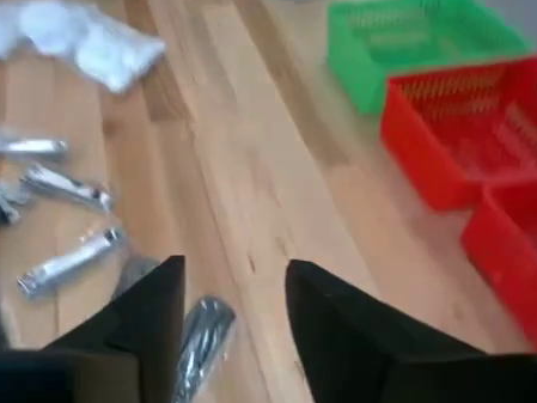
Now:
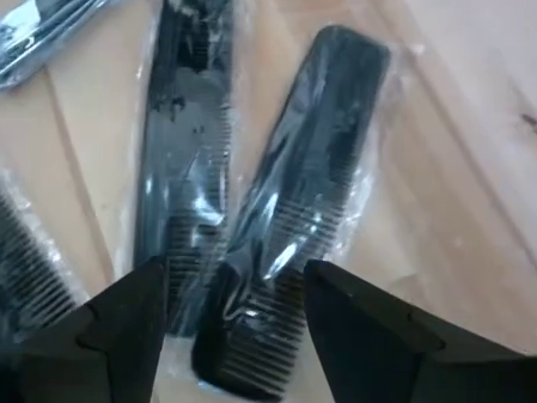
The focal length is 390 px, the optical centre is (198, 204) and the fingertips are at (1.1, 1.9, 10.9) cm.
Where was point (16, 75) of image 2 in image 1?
[41, 293]
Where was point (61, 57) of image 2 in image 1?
[66, 287]
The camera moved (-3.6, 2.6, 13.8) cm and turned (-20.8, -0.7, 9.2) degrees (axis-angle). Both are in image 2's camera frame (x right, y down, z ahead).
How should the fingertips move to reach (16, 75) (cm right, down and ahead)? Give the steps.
Same point in image 1: (41, 293)
Lens distortion: small
With the camera's turn undone = (41, 293) rotated by (20.8, 0.7, -9.2) degrees = (55, 173)
Disparity in y = 173 - 75 = 98 px
Pixels from centre = 173 - 204 = -31 px
Depth = (focal length * move down - pixels from centre * move ahead) / disparity = (390 * 2.6 - (-31) * 13.8) / 98 = (1014 - (-427.8)) / 98 = 1441.8 / 98 = 14.7 cm
Right of the camera = (x - centre x) * depth / focal length = (16 - 198) * 14.7 / 390 = -6.9 cm
Down from the camera = (y - centre y) * depth / focal length = (75 - 204) * 14.7 / 390 = -4.9 cm
From the fingertips = (right, down, depth) - fingertips = (-6.9, -4.9, 14.7) - (1.1, 1.9, 10.9) = (-8.0, -6.8, 3.8) cm
Would closing now pinch that exact spot? no
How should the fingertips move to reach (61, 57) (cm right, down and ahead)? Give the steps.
Same point in image 1: (66, 287)
Lens distortion: small
With the camera's turn undone = (66, 287) rotated by (20.8, 0.7, -9.2) degrees = (77, 164)
Disparity in y = 164 - 57 = 107 px
Pixels from centre = 164 - 204 = -40 px
Depth = (focal length * move down - pixels from centre * move ahead) / disparity = (390 * 2.6 - (-40) * 13.8) / 107 = (1014 - (-552)) / 107 = 1566 / 107 = 14.6 cm
Right of the camera = (x - centre x) * depth / focal length = (61 - 198) * 14.6 / 390 = -5.1 cm
Down from the camera = (y - centre y) * depth / focal length = (57 - 204) * 14.6 / 390 = -5.5 cm
From the fingertips = (right, down, depth) - fingertips = (-5.1, -5.5, 14.6) - (1.1, 1.9, 10.9) = (-6.2, -7.4, 3.7) cm
Would closing now pinch that exact spot? no
